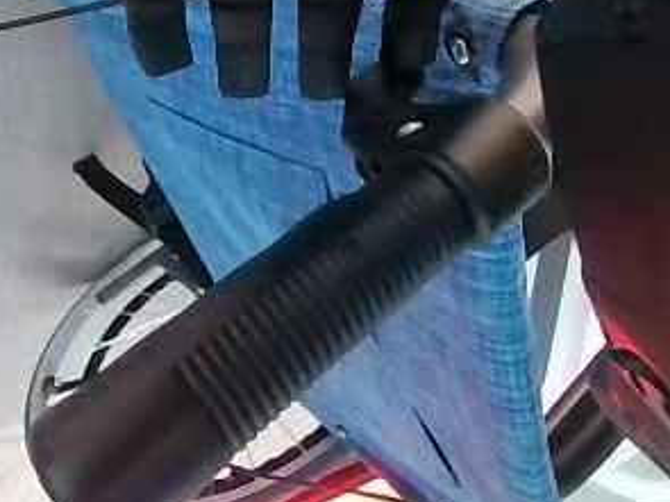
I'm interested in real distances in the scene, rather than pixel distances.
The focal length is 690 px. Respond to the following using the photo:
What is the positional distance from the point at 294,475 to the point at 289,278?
551 millimetres

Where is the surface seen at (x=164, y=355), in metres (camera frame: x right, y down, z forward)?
(-0.024, 0.014, 0.099)

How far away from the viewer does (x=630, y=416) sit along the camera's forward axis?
0.357ft

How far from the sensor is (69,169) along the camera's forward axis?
2.999ft

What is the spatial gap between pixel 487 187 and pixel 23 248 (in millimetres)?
899

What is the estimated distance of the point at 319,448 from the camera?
2.063 feet

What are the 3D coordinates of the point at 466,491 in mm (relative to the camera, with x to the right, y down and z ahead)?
(63, 115, 355)

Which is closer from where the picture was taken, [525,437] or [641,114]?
[641,114]

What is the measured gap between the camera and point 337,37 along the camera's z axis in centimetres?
11.7

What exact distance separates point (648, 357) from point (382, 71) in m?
0.08

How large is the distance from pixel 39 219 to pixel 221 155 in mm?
688

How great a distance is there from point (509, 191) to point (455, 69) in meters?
0.05

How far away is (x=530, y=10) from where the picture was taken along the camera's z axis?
0.469 ft

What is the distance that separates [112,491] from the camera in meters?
0.10

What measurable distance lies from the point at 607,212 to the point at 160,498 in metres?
0.07

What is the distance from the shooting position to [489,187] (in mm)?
114

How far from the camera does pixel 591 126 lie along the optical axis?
0.276 feet

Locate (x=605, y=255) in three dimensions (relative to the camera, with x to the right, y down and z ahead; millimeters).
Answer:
(36, 0, 96)

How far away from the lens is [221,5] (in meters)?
0.10
